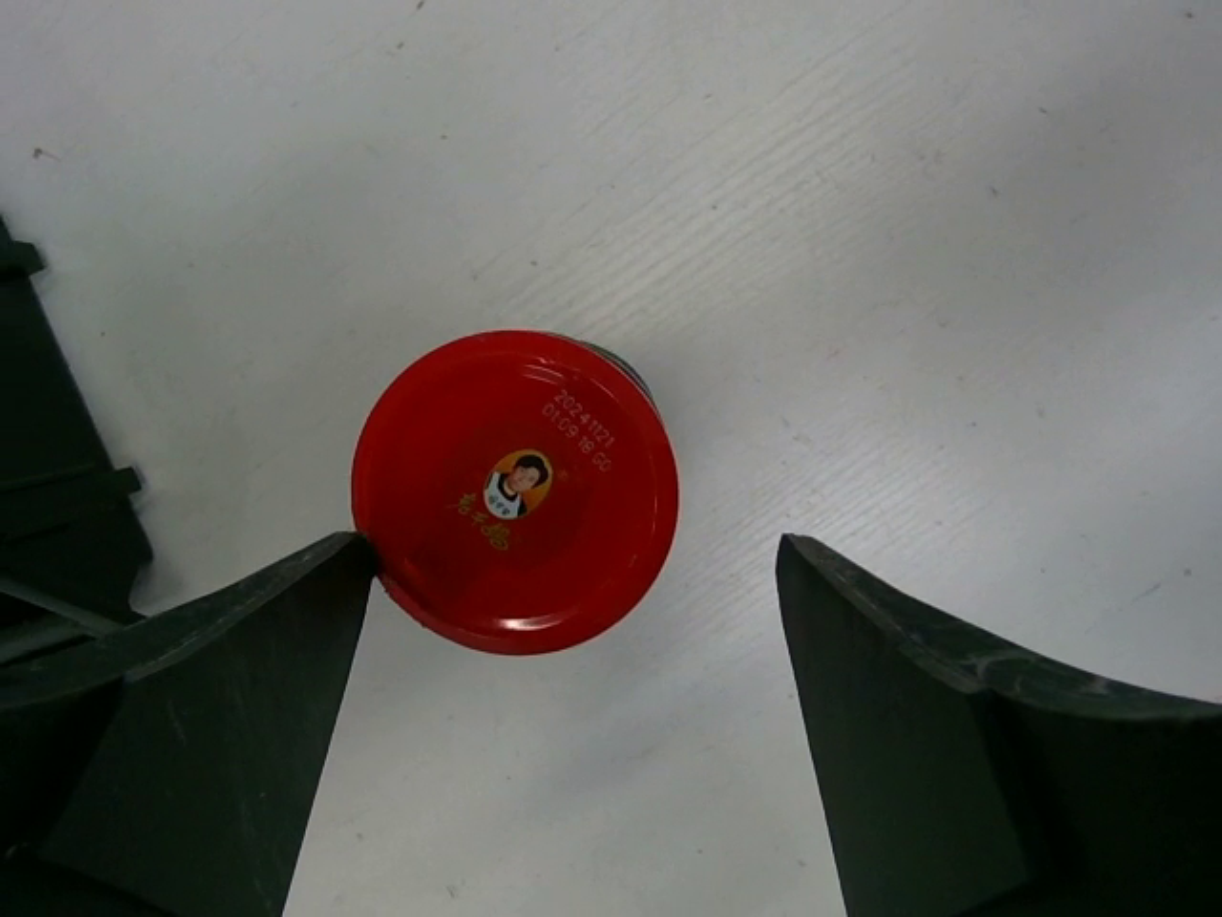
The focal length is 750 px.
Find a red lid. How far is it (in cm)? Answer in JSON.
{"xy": [516, 476], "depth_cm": 14.9}
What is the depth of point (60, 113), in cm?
27.3
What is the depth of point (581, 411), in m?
0.146
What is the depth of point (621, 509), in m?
0.148
